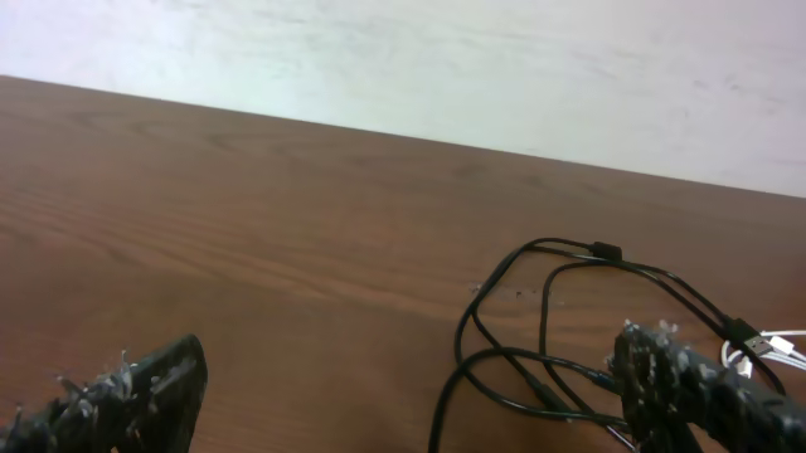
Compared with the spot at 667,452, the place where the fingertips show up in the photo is higher.
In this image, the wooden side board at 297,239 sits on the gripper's left.
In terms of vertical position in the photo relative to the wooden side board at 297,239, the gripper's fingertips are further down.
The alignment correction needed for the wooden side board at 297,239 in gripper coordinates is 95 mm left and 97 mm down.
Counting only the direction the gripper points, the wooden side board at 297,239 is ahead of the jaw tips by 263 mm.
